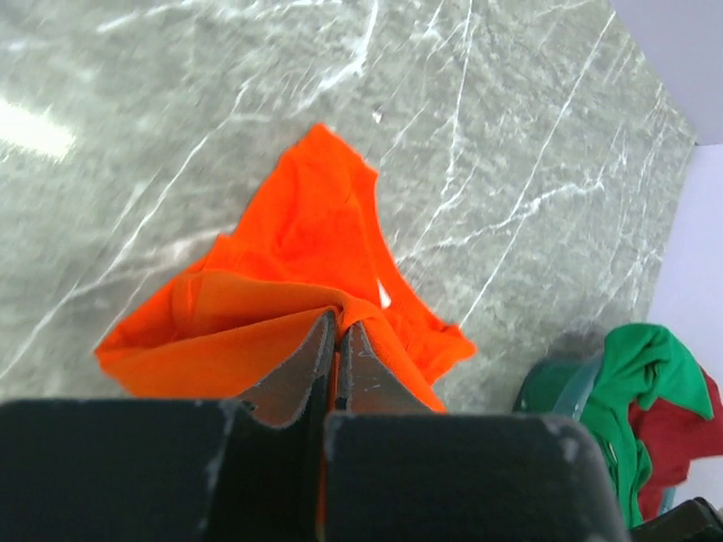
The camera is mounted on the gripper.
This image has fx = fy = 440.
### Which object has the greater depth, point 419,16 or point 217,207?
point 419,16

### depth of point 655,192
around 26.2 in

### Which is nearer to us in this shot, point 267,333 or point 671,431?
point 267,333

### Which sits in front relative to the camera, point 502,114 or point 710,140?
point 502,114

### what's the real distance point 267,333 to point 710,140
around 34.0 in

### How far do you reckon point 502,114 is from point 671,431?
around 18.0 in

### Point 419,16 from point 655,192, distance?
around 19.9 in

